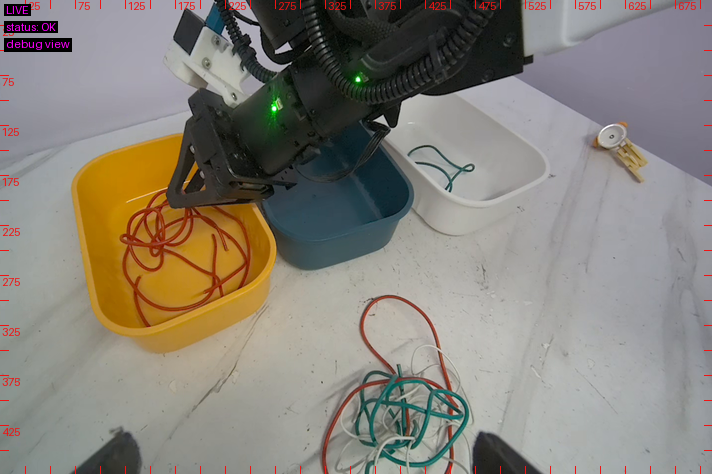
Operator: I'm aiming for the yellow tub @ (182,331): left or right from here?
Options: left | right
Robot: left
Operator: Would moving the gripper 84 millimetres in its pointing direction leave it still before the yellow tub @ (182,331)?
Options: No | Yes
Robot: Yes
